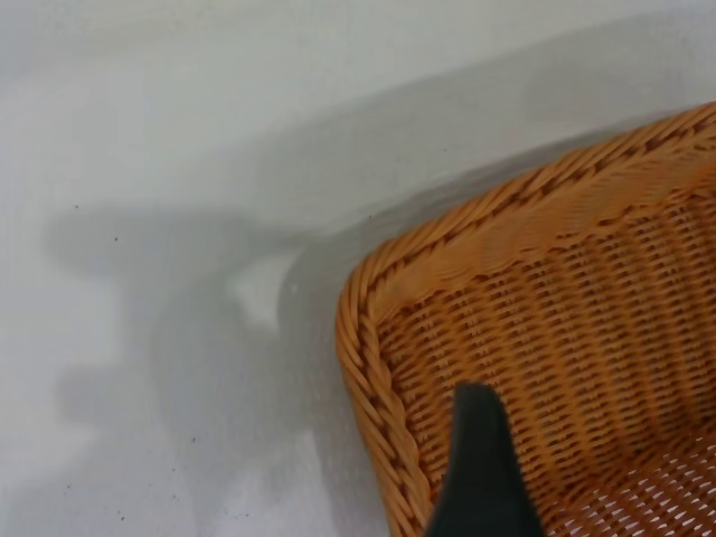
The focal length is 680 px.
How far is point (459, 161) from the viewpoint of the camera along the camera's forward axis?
37.1 cm

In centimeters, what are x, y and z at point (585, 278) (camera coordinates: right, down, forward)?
(11.8, 0.1, 37.1)

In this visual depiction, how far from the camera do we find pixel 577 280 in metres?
0.370

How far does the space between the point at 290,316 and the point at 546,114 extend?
0.602 feet

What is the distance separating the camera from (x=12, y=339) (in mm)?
308

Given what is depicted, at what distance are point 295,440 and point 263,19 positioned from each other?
0.210 metres

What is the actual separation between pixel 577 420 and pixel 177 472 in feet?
0.841

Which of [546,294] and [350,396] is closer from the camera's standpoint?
[350,396]

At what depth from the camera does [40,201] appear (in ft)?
1.025

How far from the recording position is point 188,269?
0.330 meters

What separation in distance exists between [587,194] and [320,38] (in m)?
0.155

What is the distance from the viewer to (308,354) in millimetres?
345

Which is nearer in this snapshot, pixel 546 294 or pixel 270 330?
pixel 270 330

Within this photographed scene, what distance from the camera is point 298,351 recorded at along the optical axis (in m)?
0.343

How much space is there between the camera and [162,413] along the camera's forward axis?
12.78 inches

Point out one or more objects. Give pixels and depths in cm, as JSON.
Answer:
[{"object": "basket", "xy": [536, 301], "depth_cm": 36.3}]

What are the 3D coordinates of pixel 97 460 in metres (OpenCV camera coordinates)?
(-0.122, 0.084, 0.316)

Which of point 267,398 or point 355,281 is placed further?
point 267,398
